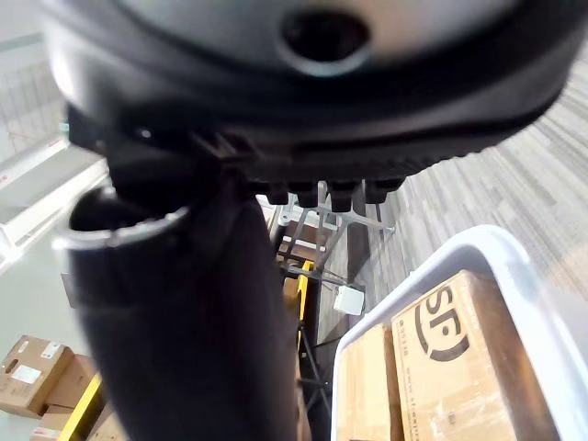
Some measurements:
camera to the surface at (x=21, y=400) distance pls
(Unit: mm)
1110 millimetres
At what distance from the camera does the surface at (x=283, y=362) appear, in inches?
3.0 inches
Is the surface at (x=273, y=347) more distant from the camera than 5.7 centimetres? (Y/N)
Y
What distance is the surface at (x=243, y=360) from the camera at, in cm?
6.3 centimetres
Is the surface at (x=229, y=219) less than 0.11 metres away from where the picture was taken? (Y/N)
Y
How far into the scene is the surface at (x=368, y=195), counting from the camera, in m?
0.117 metres
